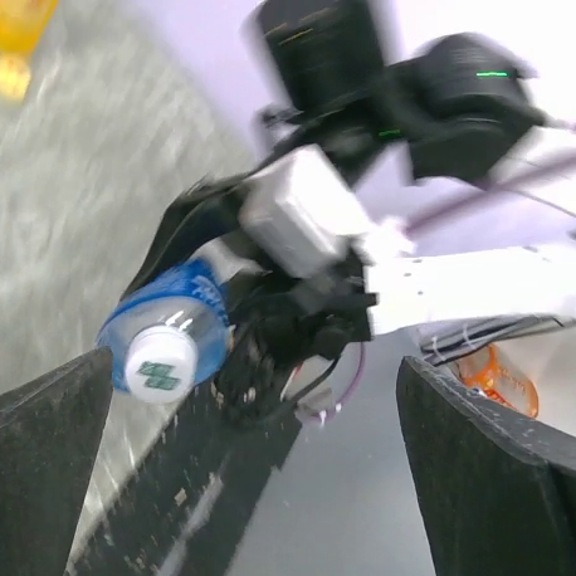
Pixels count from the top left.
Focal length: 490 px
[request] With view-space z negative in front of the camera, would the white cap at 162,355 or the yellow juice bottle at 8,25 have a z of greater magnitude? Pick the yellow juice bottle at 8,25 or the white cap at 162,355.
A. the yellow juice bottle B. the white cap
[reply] A.
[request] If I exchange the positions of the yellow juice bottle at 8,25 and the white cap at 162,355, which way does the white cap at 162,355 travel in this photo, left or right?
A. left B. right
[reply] A.
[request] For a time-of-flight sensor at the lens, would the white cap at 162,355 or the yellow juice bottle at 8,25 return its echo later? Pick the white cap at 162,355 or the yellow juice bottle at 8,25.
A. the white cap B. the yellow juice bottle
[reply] B.
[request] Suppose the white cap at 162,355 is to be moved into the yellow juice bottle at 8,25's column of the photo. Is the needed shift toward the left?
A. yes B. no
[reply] A.
